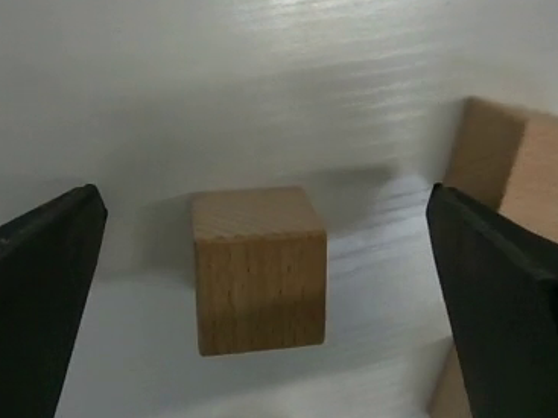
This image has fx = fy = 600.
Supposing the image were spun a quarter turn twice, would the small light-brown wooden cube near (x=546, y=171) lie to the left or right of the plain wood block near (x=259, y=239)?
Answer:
Left.
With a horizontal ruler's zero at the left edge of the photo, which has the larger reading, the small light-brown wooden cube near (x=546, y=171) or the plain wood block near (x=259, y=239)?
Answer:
The small light-brown wooden cube.
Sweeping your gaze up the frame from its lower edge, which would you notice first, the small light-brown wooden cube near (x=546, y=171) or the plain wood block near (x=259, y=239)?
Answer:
The plain wood block.
